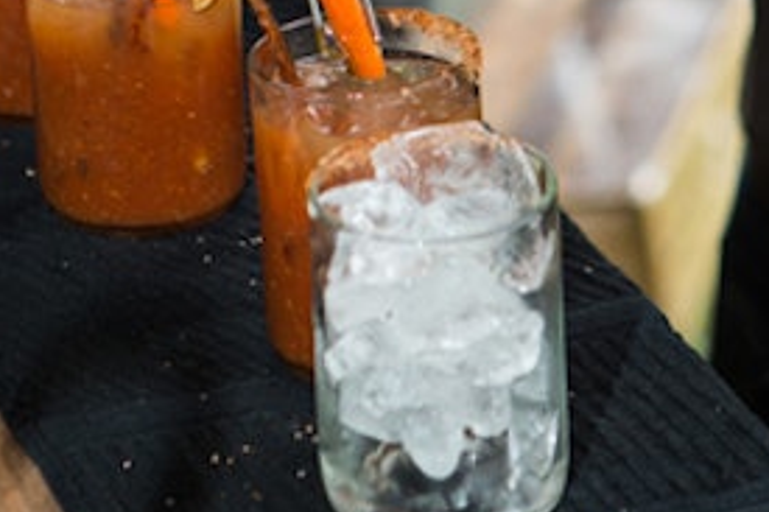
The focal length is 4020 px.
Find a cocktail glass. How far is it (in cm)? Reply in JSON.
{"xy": [437, 339], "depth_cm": 109.4}
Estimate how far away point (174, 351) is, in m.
1.207
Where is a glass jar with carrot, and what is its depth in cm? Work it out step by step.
Pixel: (339, 116)
Edge pixels: (272, 339), (390, 9)
Size in pixels = √((390 - 272)² + (339 - 9)²) = 350 px
Actual size ≈ 10.5 cm
Depth = focal length · actual size / size in pixels = 4020 · 10.5 / 350 = 120.6 cm
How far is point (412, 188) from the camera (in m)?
1.136
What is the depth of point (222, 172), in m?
1.285
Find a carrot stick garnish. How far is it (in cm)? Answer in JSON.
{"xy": [345, 12], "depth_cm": 122.0}
